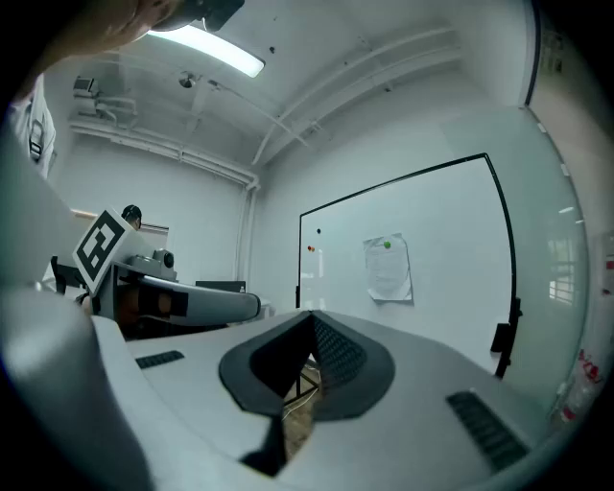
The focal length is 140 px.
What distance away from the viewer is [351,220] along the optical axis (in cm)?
78.1

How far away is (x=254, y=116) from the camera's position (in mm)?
1863

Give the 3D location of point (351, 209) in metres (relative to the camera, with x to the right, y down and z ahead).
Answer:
(0.238, -0.188, 0.785)

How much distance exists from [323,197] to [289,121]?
1514 mm

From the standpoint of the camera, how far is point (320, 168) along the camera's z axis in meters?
1.822

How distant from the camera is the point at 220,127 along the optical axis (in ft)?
6.420

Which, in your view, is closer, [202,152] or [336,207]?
[336,207]

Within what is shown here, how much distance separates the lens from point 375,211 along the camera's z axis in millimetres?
677

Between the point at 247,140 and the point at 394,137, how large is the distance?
101.59 inches

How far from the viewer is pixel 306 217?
1083 millimetres

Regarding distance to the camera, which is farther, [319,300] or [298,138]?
[298,138]

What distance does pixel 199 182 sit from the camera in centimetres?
194.6

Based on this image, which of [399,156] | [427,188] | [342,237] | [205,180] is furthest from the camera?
[205,180]

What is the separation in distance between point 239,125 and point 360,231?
2.851 metres

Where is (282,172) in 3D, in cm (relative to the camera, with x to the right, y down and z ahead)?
(-49.5, -131.0, 249.9)

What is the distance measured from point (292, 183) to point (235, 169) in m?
0.969

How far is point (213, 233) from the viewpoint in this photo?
2.083m

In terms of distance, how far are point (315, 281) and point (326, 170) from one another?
1.453 metres

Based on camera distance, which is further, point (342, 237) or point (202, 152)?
point (202, 152)

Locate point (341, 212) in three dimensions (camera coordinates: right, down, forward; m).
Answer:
(0.189, -0.182, 0.842)

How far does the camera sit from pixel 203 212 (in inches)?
78.64

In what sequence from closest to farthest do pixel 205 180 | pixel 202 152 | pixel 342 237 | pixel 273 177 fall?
pixel 342 237, pixel 202 152, pixel 205 180, pixel 273 177

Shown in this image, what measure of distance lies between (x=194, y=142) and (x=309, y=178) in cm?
205.1
